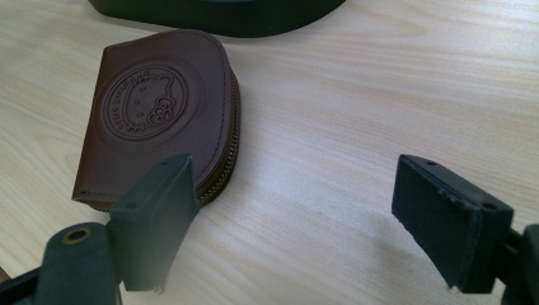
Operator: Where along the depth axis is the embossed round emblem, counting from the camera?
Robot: approximately 0.149 m
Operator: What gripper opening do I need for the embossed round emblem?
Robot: approximately 0.049 m
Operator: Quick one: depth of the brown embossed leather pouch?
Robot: approximately 0.146 m
